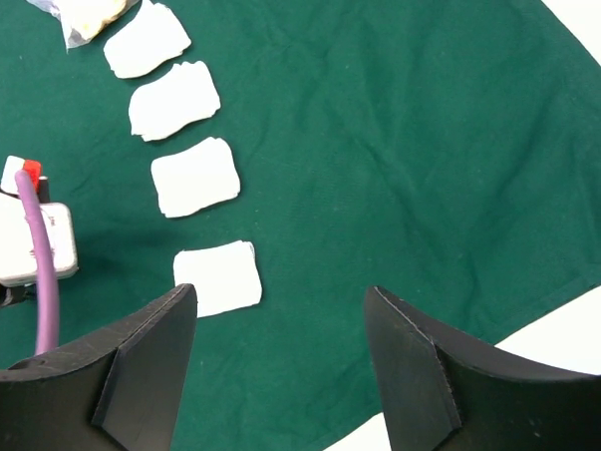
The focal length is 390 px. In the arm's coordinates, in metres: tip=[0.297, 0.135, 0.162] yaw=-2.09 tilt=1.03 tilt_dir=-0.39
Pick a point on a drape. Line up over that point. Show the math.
Drape: pixel (382, 150)
Spot straight below the gripper: (318, 292)
Offset right in the picture ~ 0.051 m
Offset up in the picture ~ 0.110 m
Picture right, in the arm's axes = (cos(yaw), sin(yaw)) = (cos(-2.09), sin(-2.09)) = (-0.496, -0.868)
Picture up, in the arm's axes = (-sin(yaw), cos(yaw)) = (0.868, -0.496)
Move = offset right * picture right + offset up * picture up = 0.051 * (-0.496, -0.868) + 0.110 * (0.868, -0.496) = (0.070, -0.099) m
Goal = tip + move = (0.297, 0.135) + (0.070, -0.099) = (0.367, 0.036) m
Distance to move = sqrt(0.070**2 + (-0.099)**2) = 0.121 m
Lined up before moving (within 0.02 m)? 0.121 >= 0.02, so no
